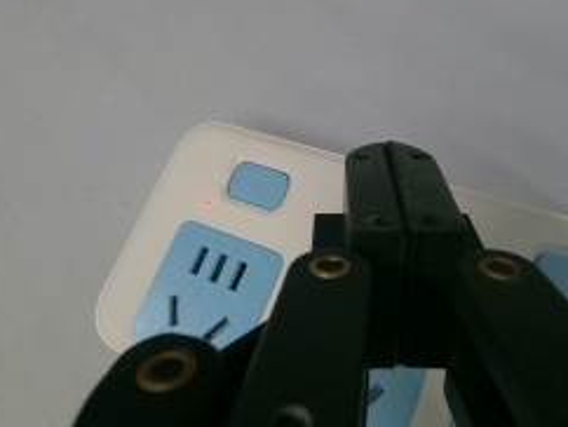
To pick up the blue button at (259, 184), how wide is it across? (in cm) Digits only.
1.1
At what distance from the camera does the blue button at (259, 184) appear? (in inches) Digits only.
5.6
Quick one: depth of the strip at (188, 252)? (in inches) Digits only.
5.4
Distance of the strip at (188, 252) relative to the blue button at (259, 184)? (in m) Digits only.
0.026
